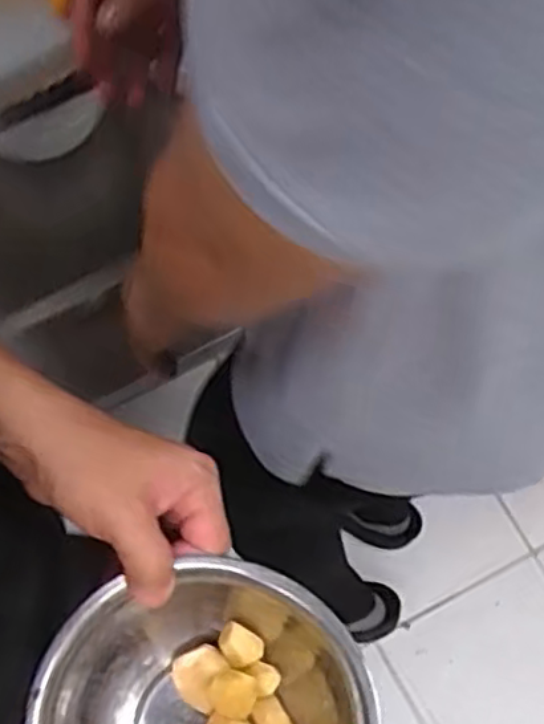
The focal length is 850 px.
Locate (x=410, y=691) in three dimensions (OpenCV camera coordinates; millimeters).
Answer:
(215, 513, 1255)

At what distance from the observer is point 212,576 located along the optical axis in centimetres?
42.8

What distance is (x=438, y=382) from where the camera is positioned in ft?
1.464

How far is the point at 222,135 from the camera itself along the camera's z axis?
0.249 meters

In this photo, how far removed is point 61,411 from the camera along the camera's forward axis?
40.6 centimetres

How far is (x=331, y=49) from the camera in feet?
0.641

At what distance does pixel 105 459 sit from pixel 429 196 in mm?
233

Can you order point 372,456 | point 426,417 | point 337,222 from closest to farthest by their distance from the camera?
point 337,222 < point 426,417 < point 372,456

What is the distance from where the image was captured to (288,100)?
0.711 feet

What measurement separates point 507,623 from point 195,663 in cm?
99.8

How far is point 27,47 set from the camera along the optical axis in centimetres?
62.6

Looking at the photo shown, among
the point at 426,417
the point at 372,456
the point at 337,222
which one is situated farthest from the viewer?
the point at 372,456

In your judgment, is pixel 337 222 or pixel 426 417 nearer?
pixel 337 222

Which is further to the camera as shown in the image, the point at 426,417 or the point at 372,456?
the point at 372,456

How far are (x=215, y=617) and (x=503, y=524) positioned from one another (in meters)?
0.975

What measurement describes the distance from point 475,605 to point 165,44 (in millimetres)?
1040

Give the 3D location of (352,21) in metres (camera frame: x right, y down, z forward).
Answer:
(0.016, -0.067, 0.186)

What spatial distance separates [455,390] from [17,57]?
39.5 centimetres

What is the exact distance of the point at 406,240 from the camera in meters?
0.227

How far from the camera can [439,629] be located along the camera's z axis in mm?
1296

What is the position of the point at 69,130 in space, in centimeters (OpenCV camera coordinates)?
(-20.9, -22.9, 91.1)

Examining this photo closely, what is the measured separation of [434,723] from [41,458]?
1.046m

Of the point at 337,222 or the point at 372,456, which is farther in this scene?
the point at 372,456
